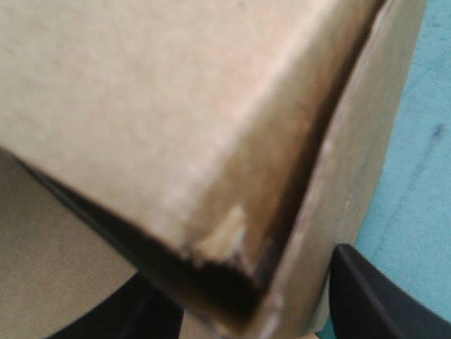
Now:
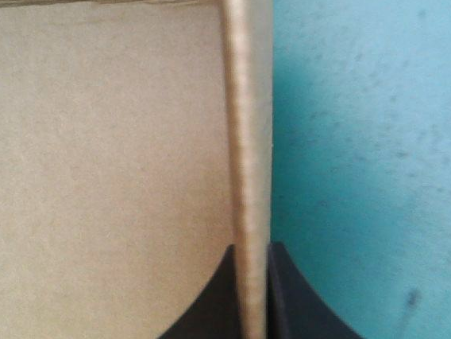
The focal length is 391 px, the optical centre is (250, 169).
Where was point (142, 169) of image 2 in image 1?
out of view
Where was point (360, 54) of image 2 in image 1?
out of view
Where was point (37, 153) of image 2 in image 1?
out of view
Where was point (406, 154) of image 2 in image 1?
[439, 24]
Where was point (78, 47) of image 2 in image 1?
out of view
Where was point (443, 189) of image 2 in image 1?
out of view
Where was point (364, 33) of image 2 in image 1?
out of view
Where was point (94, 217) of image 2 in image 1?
out of view
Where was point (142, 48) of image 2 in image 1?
out of view
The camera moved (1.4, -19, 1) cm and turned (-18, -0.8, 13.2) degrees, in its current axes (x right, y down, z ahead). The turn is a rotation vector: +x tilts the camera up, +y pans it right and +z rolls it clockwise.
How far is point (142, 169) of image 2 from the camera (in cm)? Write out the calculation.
Match in image 1: out of view, so can't triangulate
Estimated depth ≈ 17.3 cm
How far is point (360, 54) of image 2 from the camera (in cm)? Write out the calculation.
Match in image 1: out of view, so can't triangulate
Estimated depth ≈ 20.5 cm
